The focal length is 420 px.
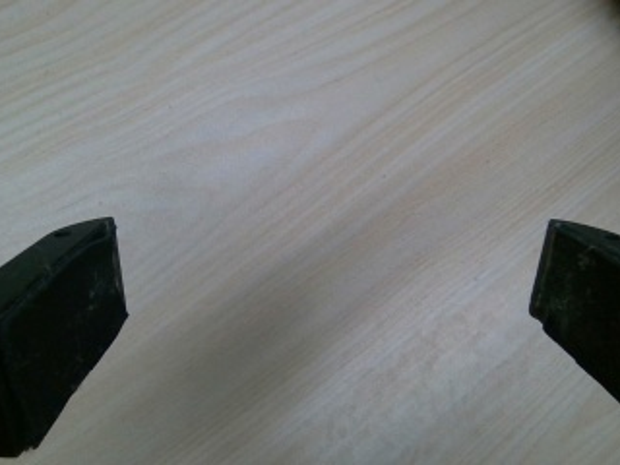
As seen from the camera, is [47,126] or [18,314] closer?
[18,314]

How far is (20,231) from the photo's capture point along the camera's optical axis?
0.530ft

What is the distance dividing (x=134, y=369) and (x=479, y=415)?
0.142 metres

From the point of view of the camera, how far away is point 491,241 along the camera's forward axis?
7.84 inches

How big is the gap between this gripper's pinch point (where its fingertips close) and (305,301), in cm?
7.1

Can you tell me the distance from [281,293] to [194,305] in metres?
0.036

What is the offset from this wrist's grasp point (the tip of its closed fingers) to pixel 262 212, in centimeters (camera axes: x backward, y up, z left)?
(-7.0, 1.1, 2.7)

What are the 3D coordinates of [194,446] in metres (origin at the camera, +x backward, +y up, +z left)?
(-0.156, -0.081, 0.043)

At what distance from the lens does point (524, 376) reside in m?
0.186

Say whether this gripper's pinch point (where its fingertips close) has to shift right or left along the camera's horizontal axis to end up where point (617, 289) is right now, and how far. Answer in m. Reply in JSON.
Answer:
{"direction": "right", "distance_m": 0.048}

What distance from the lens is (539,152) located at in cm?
21.6

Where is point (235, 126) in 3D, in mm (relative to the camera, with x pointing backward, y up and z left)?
(-189, 48, 34)

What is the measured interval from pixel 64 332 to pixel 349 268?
0.417 feet

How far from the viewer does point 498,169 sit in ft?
0.686

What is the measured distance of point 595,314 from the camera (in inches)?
3.18

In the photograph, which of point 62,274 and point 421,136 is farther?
point 421,136

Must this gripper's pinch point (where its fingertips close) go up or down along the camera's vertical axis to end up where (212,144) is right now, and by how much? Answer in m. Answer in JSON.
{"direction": "up", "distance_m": 0.041}

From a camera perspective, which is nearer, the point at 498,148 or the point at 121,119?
the point at 121,119

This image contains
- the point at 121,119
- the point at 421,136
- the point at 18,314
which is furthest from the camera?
the point at 421,136

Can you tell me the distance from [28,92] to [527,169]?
0.234m

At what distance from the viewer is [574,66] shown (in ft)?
0.764

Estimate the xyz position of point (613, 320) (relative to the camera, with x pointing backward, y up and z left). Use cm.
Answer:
(-7.7, -1.6, -5.5)

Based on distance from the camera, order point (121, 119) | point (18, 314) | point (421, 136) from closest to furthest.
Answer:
1. point (18, 314)
2. point (121, 119)
3. point (421, 136)

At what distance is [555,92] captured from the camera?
226mm

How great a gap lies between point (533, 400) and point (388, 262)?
8.7 cm

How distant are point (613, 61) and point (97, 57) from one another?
271 millimetres

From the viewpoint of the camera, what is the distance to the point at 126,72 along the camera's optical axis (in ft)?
0.607
